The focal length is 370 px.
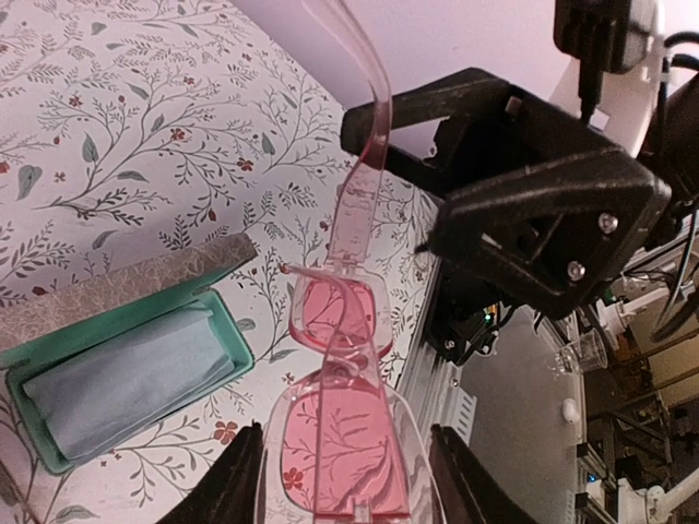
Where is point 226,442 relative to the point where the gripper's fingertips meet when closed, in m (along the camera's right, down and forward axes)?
(-0.082, 0.074, 0.129)

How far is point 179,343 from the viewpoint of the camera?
0.229 meters

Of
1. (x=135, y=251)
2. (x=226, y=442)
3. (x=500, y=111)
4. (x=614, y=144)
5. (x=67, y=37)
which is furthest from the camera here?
(x=67, y=37)

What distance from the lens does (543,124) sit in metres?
0.131

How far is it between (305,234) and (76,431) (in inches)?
10.53

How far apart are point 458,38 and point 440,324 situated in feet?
1.346

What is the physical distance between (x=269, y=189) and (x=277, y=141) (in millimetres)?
78

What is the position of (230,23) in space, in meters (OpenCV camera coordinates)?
(-0.174, -0.352, 0.467)

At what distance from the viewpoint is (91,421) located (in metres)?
0.166

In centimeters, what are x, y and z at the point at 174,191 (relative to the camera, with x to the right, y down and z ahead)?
(-14.5, -5.5, 28.7)

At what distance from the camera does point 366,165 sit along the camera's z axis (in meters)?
0.139

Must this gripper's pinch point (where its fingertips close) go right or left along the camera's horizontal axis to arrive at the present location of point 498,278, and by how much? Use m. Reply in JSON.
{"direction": "right", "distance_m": 0.046}

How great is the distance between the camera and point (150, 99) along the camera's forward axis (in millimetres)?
310

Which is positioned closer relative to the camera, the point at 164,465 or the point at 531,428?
the point at 164,465

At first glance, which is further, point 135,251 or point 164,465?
point 135,251

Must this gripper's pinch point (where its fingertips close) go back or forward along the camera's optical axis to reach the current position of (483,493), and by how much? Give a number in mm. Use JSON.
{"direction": "back", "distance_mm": 33}

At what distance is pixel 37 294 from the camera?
18.0cm

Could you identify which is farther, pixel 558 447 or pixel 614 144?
pixel 558 447

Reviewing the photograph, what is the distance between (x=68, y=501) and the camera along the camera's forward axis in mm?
138

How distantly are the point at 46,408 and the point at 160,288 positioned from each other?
0.108m

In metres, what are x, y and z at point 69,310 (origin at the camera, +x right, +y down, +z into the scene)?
(-0.118, 0.023, 0.128)

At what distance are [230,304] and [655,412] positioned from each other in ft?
12.612

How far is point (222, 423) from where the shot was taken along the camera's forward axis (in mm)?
228

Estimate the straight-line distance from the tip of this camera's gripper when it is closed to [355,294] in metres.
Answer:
0.055

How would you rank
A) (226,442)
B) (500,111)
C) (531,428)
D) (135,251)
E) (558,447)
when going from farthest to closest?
1. (558,447)
2. (531,428)
3. (135,251)
4. (226,442)
5. (500,111)

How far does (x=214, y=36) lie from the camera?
1.395 ft

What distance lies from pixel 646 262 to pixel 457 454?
2.258ft
